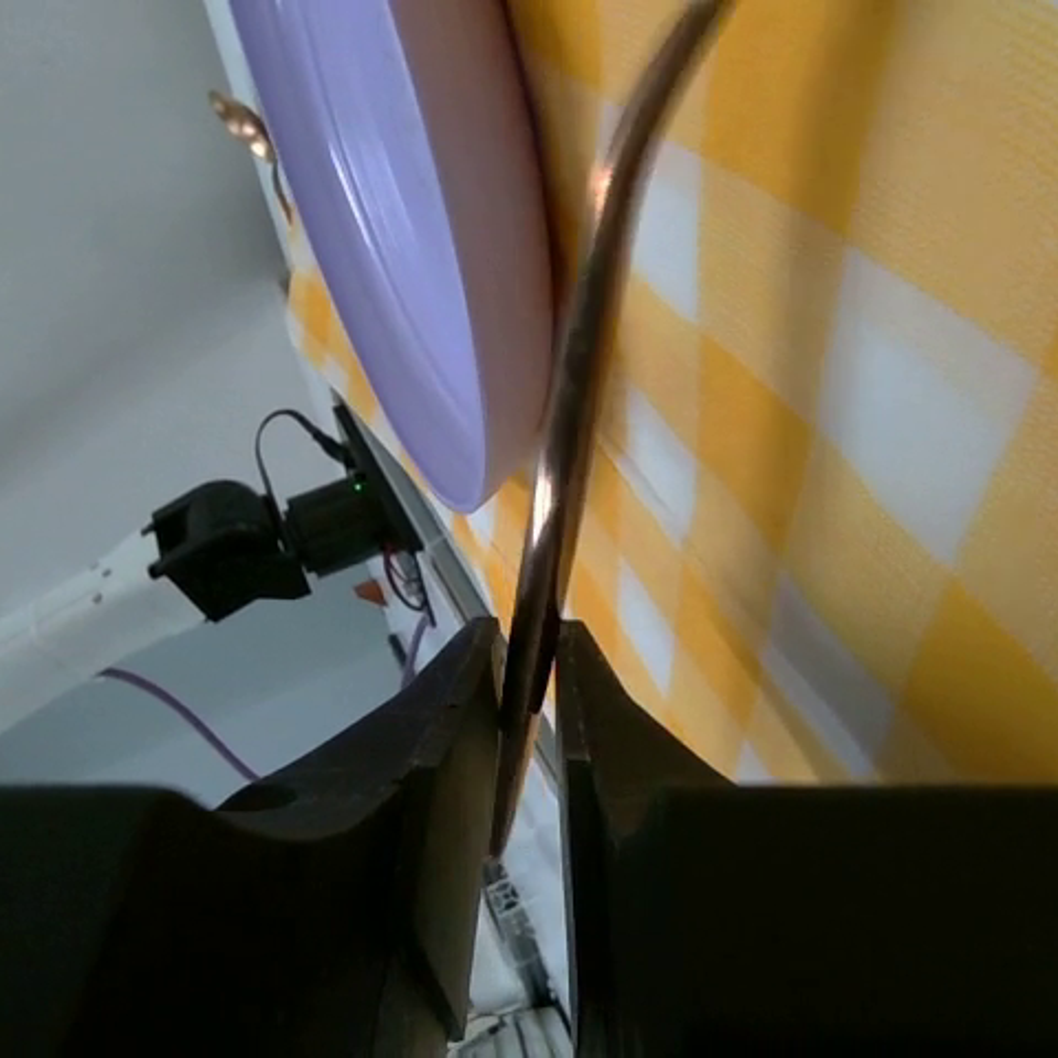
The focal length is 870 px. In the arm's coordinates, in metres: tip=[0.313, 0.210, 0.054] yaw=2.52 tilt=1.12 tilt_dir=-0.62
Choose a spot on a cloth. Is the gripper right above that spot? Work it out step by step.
Cloth: at (918, 530)
Spot straight below the gripper: (698, 566)
Gap right in the picture ≈ 0.038 m
Gap up in the picture ≈ 0.052 m
Picture right, in the arm's axes = (cos(yaw), sin(yaw)) = (cos(2.52), sin(2.52)) = (-0.813, 0.582)
Picture up, in the arm's axes = (-sin(yaw), cos(yaw)) = (-0.582, -0.813)
Move = gap right × picture right + gap up × picture up = 0.038 × (-0.813, 0.582) + 0.052 × (-0.582, -0.813) = (-0.061, -0.020) m
Goal = tip + move = (0.313, 0.210) + (-0.061, -0.020) = (0.252, 0.190) m
Distance to move = √((-0.061)² + (-0.020)²) = 0.064 m
Lined up (within 0.02 m)? 0.064 ≥ 0.02, so no
